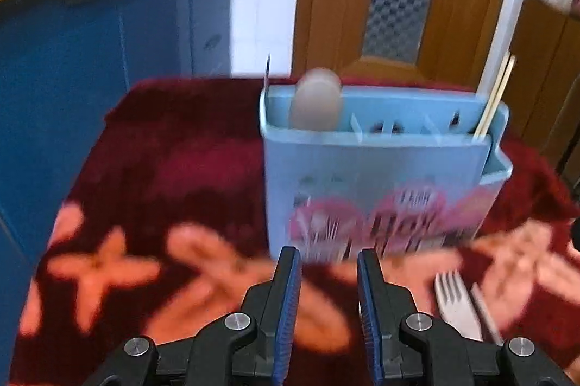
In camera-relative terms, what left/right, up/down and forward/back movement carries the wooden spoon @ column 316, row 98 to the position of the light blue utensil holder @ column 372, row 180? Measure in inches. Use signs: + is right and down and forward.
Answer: 1.3, 1.7, 1.4
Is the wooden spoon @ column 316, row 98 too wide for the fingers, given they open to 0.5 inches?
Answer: yes
